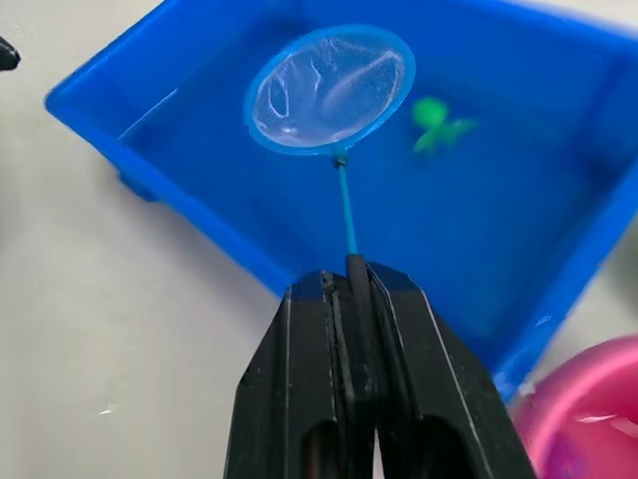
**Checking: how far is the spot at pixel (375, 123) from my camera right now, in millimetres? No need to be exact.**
183

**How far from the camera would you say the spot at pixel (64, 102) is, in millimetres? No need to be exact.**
279

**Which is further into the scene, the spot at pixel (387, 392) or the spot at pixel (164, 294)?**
spot at pixel (164, 294)

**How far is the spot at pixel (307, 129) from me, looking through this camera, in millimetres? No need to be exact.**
195

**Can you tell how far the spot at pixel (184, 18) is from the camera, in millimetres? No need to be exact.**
300

